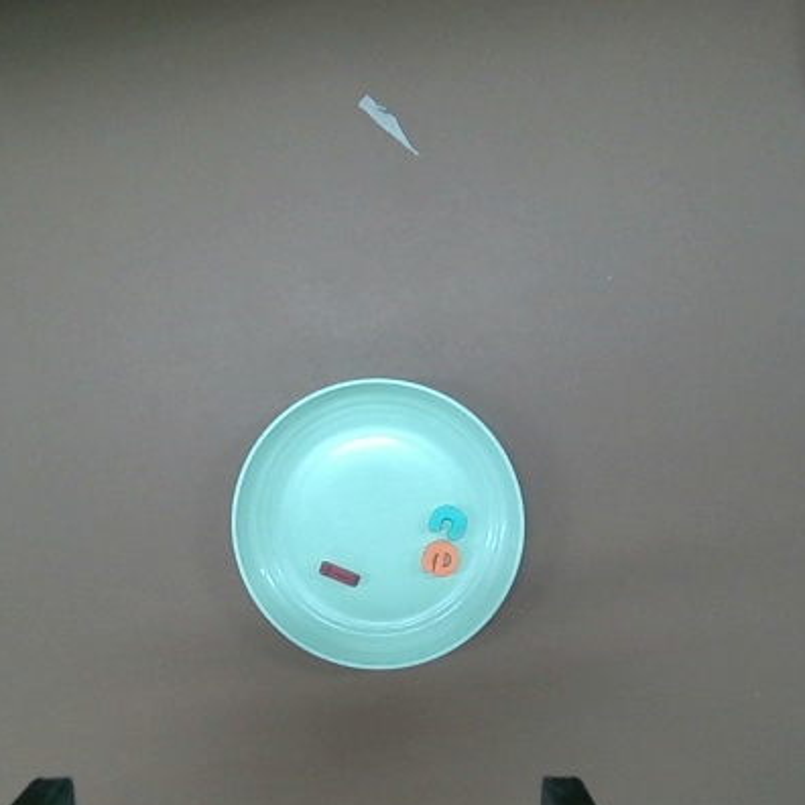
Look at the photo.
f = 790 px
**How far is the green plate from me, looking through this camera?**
0.549 meters.

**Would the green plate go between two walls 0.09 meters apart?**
No.

